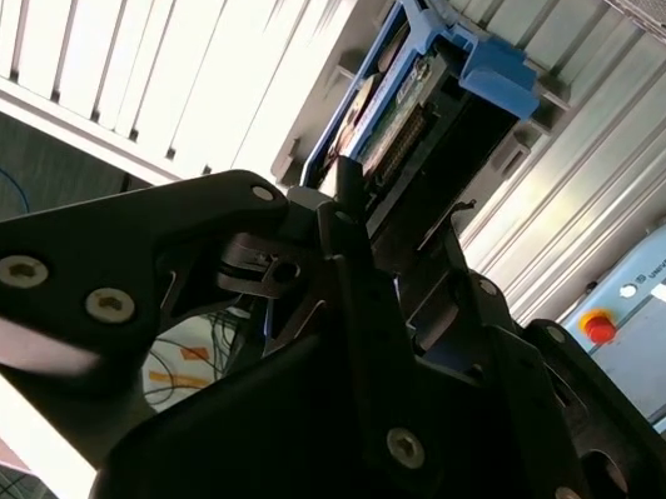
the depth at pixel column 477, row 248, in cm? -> around 53.6 cm
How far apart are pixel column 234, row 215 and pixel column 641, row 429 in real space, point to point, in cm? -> around 9.1 cm
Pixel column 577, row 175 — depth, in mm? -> around 479 mm
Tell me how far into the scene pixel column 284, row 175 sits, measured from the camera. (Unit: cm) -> around 49.1 cm
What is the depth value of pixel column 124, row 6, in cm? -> around 43.2 cm
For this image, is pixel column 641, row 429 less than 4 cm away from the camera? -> no
